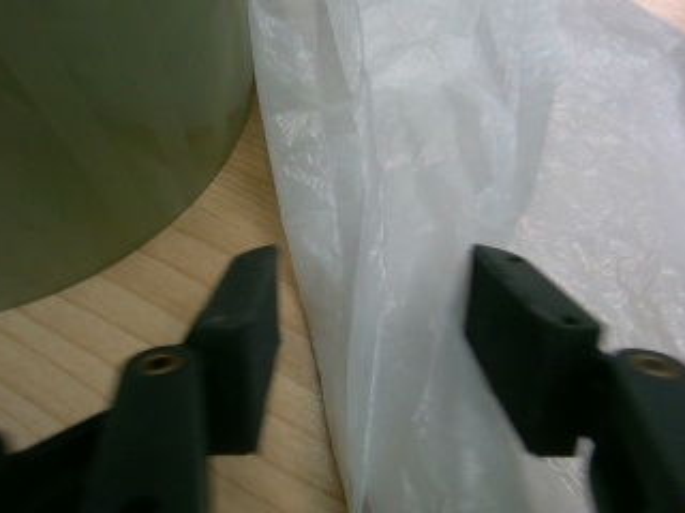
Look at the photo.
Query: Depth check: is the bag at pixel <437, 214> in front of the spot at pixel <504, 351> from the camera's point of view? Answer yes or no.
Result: No
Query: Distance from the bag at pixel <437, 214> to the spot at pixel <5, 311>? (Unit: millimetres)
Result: About 112 millimetres, straight-line.
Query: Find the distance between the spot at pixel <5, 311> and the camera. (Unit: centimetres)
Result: Looks like 11.7 centimetres.
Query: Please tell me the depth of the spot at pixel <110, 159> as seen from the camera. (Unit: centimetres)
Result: Somewhere near 9.9 centimetres.
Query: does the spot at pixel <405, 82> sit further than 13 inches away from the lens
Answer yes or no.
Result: No
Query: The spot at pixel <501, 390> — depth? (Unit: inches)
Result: I'd estimate 3.3 inches.
